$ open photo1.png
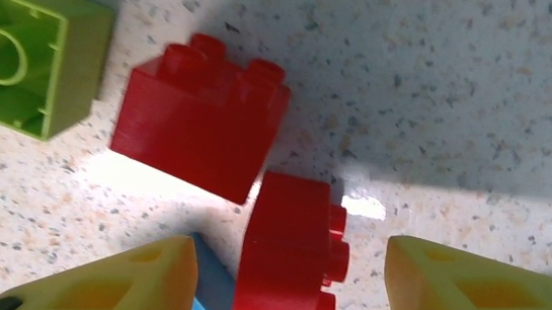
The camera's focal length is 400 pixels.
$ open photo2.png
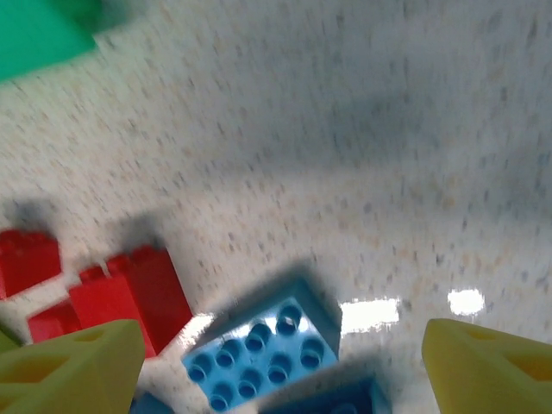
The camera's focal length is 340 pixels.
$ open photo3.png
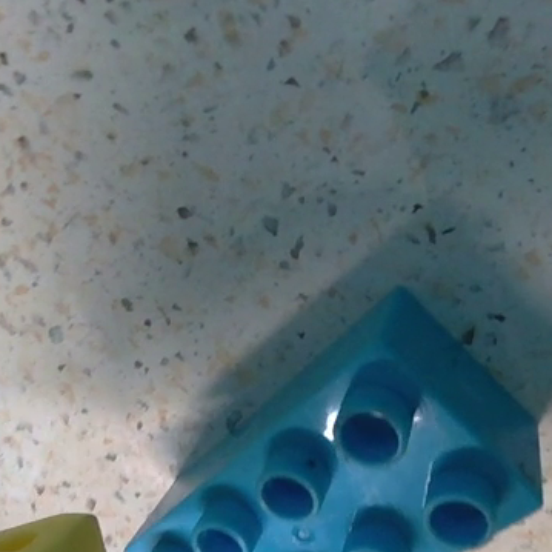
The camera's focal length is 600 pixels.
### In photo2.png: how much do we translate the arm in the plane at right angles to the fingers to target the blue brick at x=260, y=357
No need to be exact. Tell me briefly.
Translate 9 mm left and 44 mm down.

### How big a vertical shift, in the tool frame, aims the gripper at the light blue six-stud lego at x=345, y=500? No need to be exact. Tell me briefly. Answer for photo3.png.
Roughly 11 mm up.

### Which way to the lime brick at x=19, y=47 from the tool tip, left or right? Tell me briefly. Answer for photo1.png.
Left, judging by the image.

